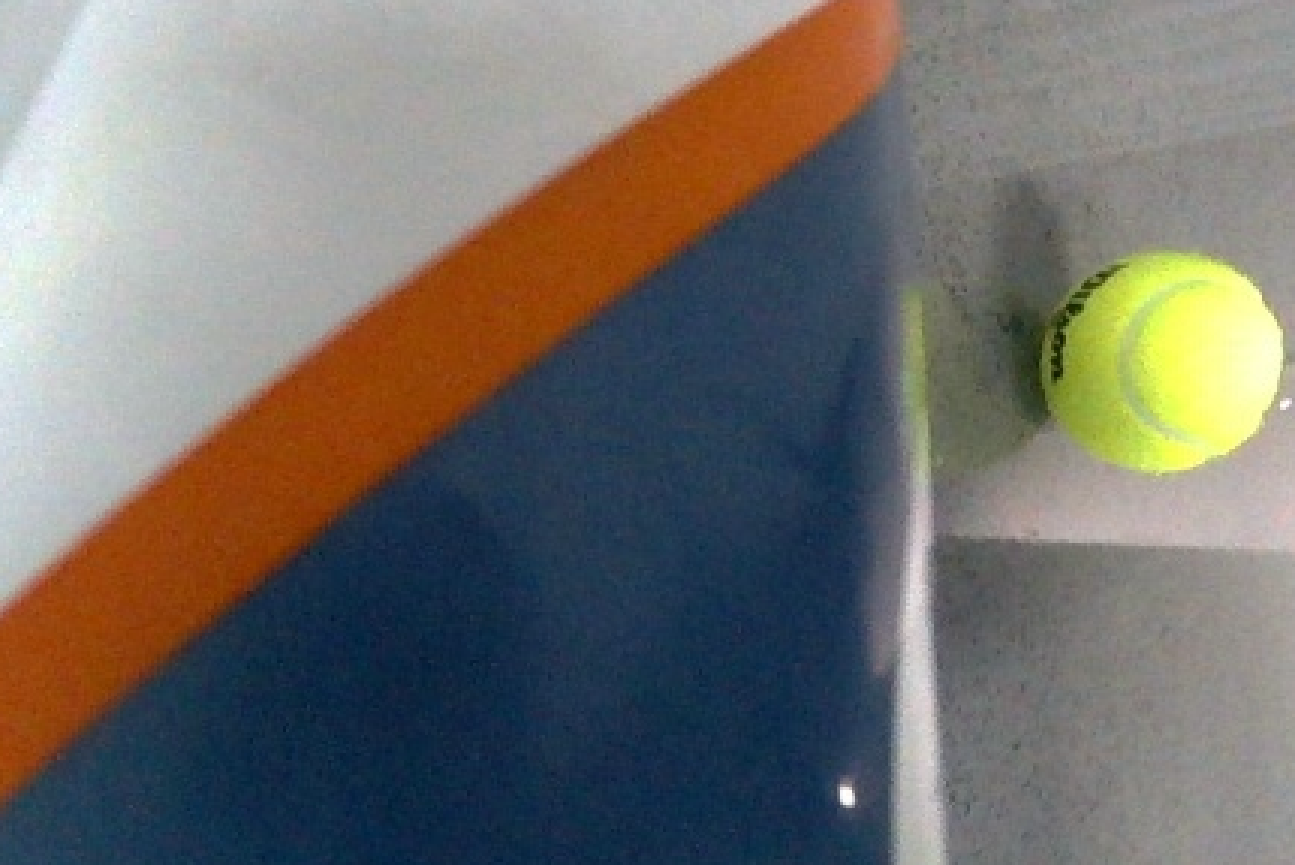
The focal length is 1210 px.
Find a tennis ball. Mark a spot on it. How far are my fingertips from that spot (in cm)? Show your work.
Where the fingertips would meet: at (642, 693), depth ≈ 10.2 cm
Tennis ball: at (1163, 345), depth ≈ 34.0 cm
Forward = object depth - fingertip depth = 34.0 - 10.2 = 23.8 cm
Right of the fingertips ≈ 16.9 cm
Down from the fingertips ≈ -4.8 cm
Total distance = √(forward² + right² + down²) = √(23.8² + 16.9² + (-4.8)²) = 29.6 cm
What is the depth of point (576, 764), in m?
0.10
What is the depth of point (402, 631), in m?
0.11
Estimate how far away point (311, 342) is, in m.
0.12
